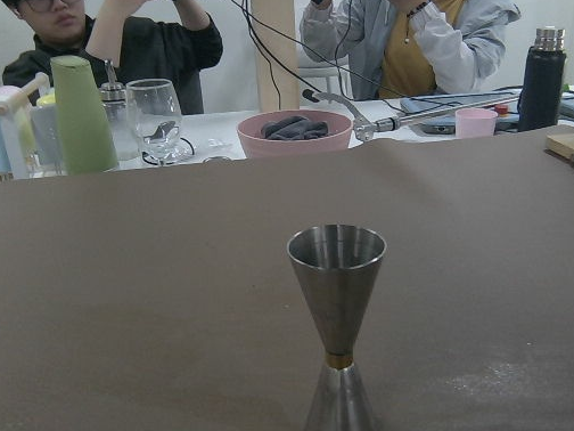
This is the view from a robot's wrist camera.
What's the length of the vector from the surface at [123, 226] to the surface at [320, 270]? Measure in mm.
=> Around 372 mm
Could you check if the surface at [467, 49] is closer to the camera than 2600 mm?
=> Yes
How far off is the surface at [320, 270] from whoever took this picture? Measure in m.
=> Around 0.230 m
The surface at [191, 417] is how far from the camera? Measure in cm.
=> Around 31.2 cm
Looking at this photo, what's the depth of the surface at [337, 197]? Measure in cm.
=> Around 59.2 cm
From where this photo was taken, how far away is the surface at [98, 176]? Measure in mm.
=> Around 690 mm
